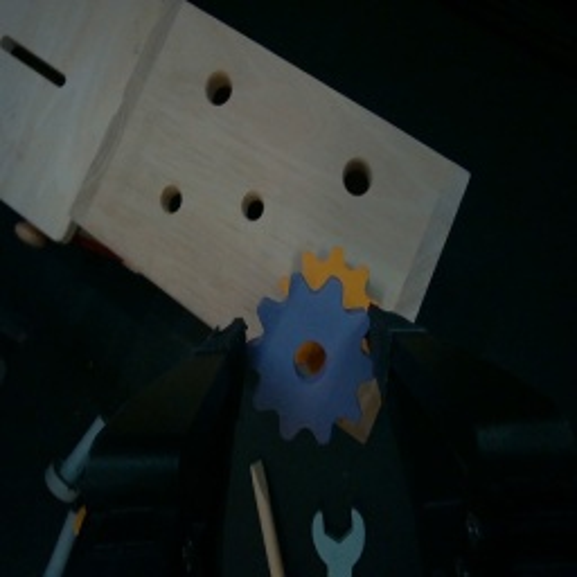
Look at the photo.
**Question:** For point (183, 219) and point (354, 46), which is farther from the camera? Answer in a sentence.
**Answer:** Measured from the camera, the farther of point (183, 219) and point (354, 46) is point (354, 46).

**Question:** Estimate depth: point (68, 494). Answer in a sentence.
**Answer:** Measured from the camera, point (68, 494) is 30.5 centimetres away.

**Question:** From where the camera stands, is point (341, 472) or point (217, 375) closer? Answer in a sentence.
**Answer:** Checking point (341, 472) against point (217, 375), the one with less depth is point (217, 375).

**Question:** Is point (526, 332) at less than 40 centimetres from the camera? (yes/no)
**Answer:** yes

